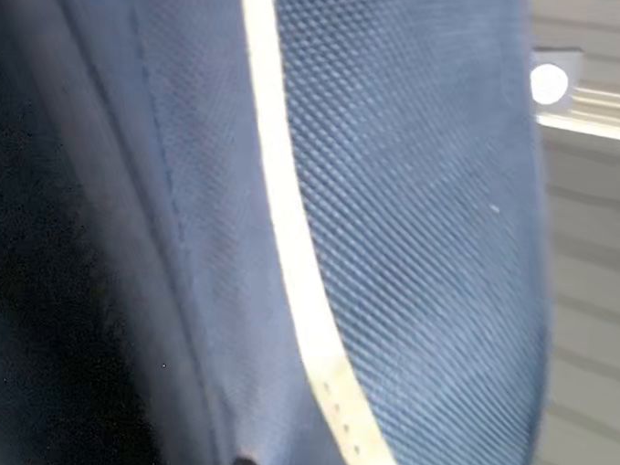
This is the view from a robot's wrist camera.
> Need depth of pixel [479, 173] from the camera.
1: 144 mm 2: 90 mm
1: 144 mm
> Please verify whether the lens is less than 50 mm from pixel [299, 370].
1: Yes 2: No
2: No
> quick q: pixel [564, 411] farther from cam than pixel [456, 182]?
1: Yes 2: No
1: Yes
